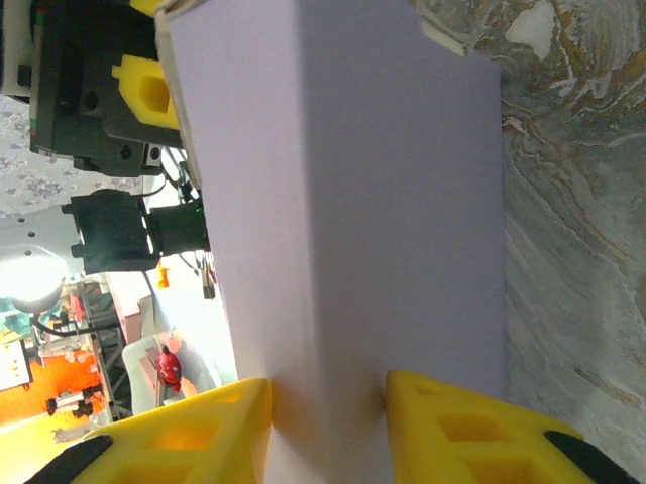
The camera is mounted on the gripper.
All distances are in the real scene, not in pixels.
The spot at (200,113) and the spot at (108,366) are 374.2 centimeters apart.
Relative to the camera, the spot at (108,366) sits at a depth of 322.5 centimeters.
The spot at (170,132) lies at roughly 12.9 centimeters from the camera.
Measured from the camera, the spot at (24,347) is 296.2 centimeters away.
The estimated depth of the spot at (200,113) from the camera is 9.1 centimeters.
